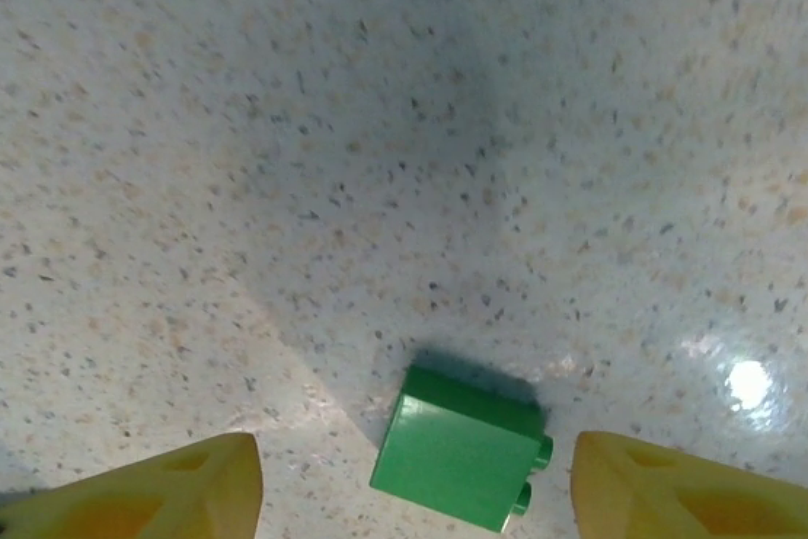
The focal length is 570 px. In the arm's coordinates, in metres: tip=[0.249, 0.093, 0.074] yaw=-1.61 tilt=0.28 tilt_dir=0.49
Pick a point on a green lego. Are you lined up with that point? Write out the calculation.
Green lego: at (460, 449)
Where the gripper would land: (447, 325)
Gap right in the picture ≈ 0.004 m
Gap up in the picture ≈ -0.028 m
Picture right, in the arm's axes = (cos(yaw), sin(yaw)) = (cos(-1.61), sin(-1.61)) = (-0.039, -0.999)
Picture up, in the arm's axes = (-sin(yaw), cos(yaw)) = (0.999, -0.039)
Move = gap right · picture right + gap up · picture up = 0.004 · (-0.039, -0.999) + (-0.028) · (0.999, -0.039) = (-0.028, -0.003) m
New position = tip + move = (0.249, 0.093) + (-0.028, -0.003) = (0.221, 0.090) m
Length of the move = √((-0.028)² + (-0.003)²) = 0.028 m
Lined up (within 0.02 m)? 0.028 ≥ 0.02, so no
